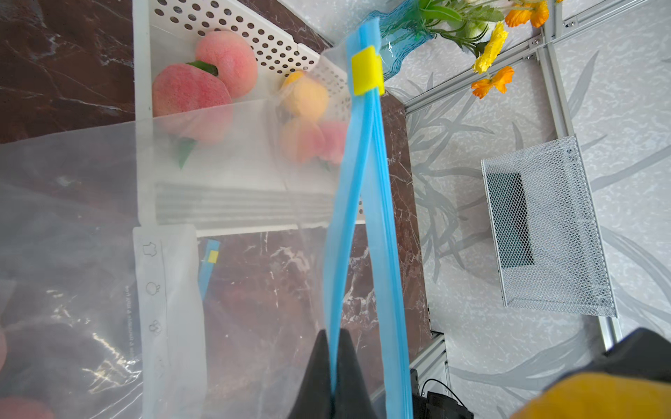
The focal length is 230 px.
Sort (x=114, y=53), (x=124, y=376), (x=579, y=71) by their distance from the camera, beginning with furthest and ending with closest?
(x=579, y=71) → (x=114, y=53) → (x=124, y=376)

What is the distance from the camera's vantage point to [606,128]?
0.55 meters

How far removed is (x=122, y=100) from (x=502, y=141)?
0.84 meters

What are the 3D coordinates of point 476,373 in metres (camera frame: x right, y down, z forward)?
(0.418, 0.456, 0.690)

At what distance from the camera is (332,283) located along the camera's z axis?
8.3cm

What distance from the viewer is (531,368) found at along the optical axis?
1.999 feet

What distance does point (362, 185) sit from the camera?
9.4 centimetres

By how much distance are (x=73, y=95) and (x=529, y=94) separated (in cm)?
91.1

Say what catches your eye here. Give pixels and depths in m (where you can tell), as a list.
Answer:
- yellow slider (366, 70)
- blue zipper strip (363, 181): 0.094 m

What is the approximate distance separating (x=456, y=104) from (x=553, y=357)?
70.8cm

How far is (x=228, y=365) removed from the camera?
0.29 m

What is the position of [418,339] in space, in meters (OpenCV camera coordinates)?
(0.226, 0.331, 0.634)

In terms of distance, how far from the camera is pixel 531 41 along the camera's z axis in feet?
2.03

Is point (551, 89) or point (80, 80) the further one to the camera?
point (551, 89)

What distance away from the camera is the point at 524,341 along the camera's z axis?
2.040 ft

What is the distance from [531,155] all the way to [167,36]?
29.31 inches

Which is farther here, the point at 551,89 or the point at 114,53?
the point at 551,89

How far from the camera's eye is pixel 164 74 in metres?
0.23
